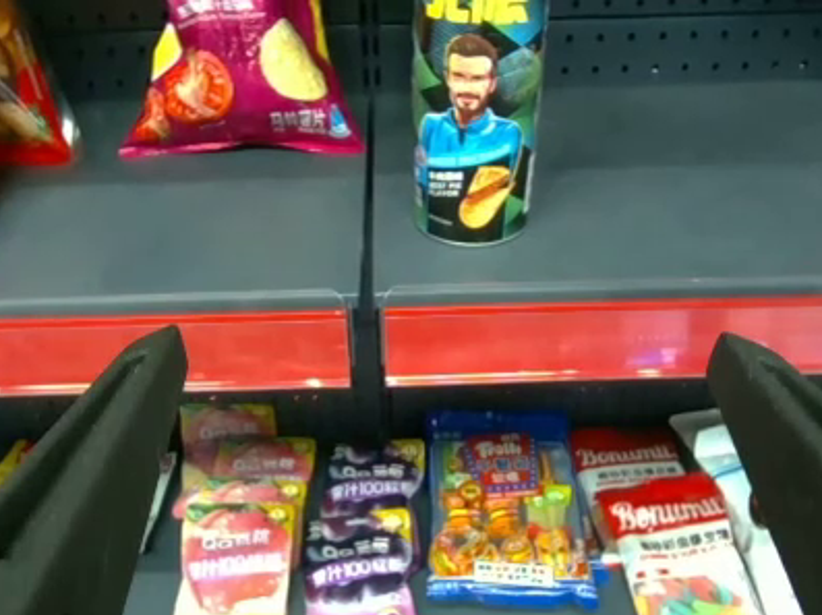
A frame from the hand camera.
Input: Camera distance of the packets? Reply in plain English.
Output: 0.699 meters from the camera.
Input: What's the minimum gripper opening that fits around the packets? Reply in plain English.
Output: Just about 0.156 meters.
